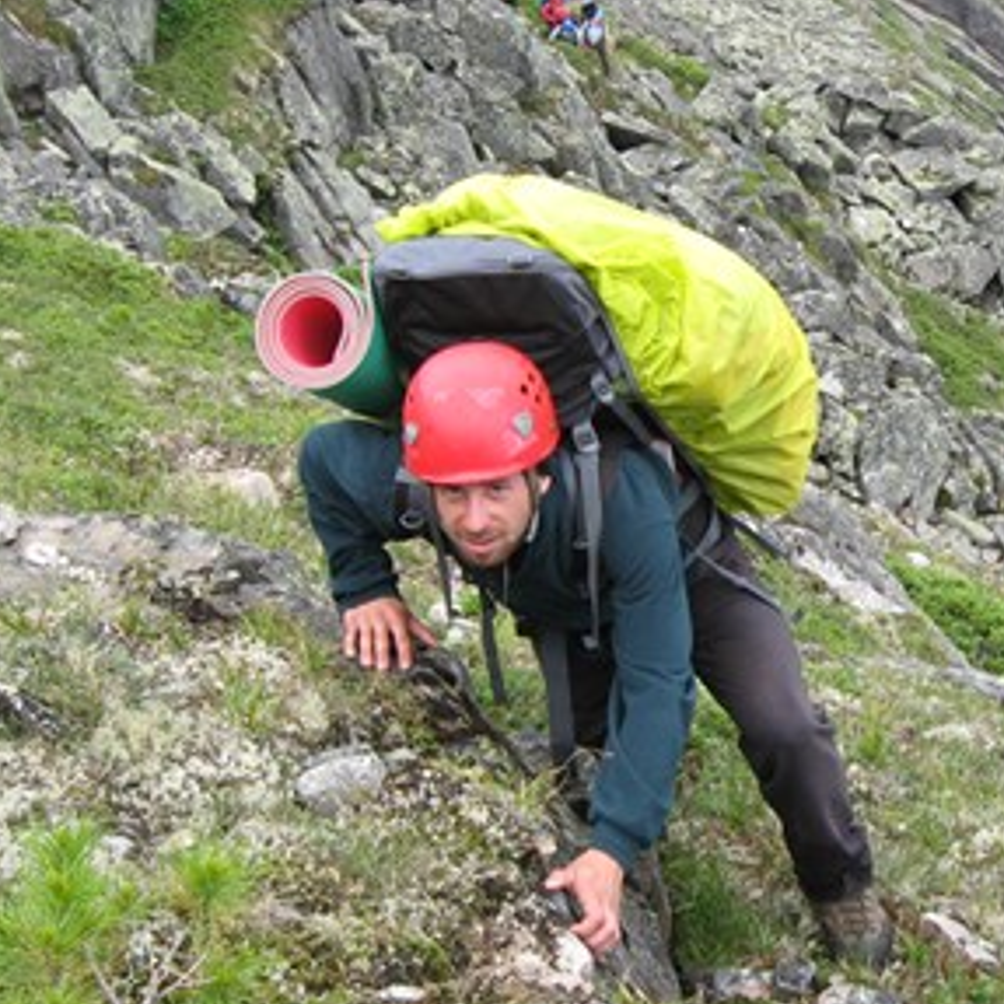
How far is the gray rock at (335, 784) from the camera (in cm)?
615.2
